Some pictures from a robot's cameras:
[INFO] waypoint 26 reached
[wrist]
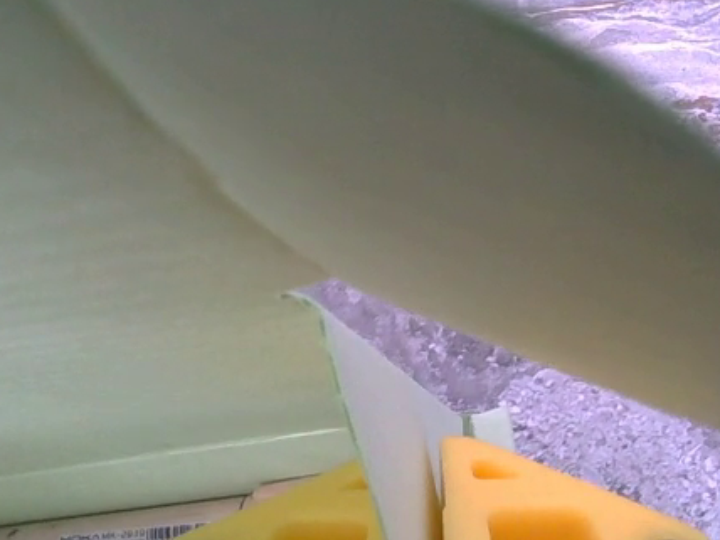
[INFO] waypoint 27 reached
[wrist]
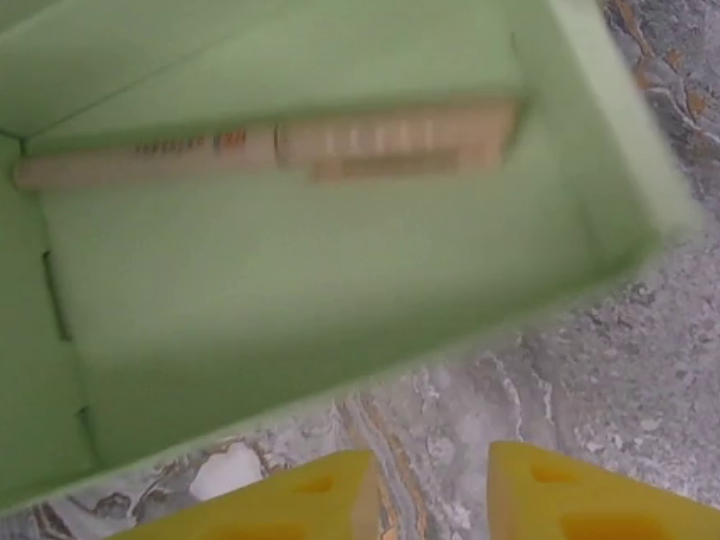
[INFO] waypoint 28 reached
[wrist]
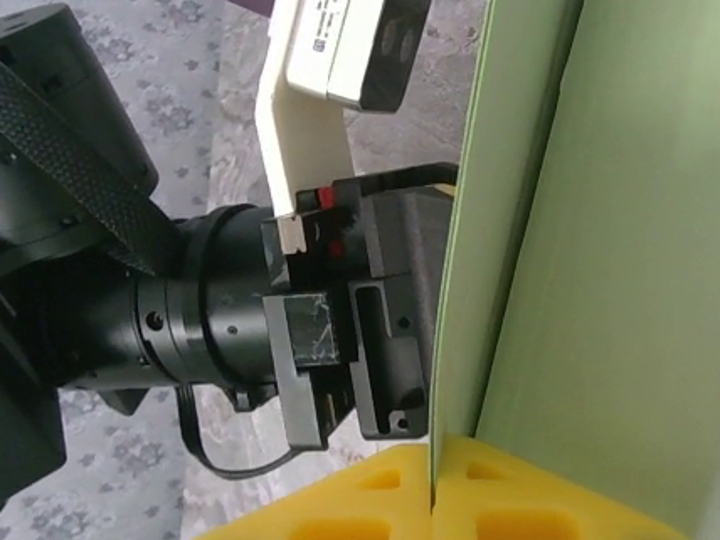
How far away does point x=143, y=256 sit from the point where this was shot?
19.3 centimetres.
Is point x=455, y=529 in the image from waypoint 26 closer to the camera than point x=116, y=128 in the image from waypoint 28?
Yes.
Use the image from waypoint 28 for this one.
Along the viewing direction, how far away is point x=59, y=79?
18.0 centimetres.
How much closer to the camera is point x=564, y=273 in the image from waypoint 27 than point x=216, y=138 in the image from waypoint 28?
48.8 centimetres.
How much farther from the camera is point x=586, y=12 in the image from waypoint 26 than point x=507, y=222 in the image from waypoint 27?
10.5 centimetres.
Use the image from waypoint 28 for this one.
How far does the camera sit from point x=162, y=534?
71.4 centimetres.
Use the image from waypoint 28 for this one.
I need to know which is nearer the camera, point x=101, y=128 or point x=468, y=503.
Point x=468, y=503.
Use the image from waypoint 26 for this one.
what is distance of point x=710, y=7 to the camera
24.8 centimetres.
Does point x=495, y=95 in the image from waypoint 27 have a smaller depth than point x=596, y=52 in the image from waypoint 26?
Yes.
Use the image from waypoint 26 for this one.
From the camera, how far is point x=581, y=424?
17.3 centimetres.
